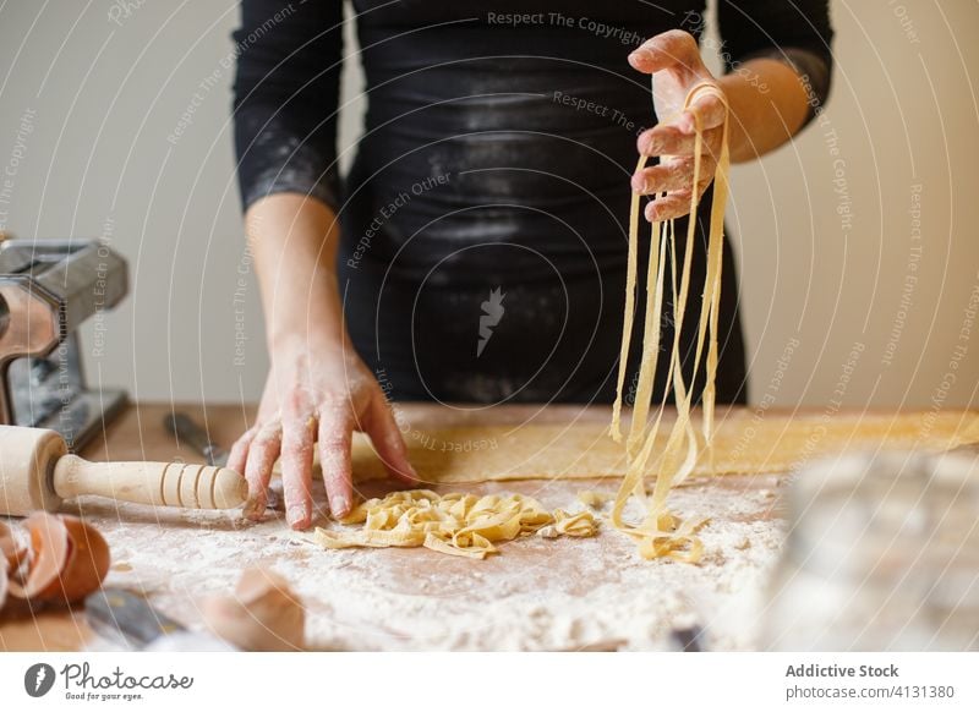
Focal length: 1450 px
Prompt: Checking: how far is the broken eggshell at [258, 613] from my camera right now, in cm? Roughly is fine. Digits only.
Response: 77

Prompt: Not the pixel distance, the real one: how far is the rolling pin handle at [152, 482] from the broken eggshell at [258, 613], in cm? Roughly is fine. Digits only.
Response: 12

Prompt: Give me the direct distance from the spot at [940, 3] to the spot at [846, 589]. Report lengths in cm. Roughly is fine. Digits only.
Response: 44

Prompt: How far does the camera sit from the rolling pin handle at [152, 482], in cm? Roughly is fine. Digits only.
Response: 84

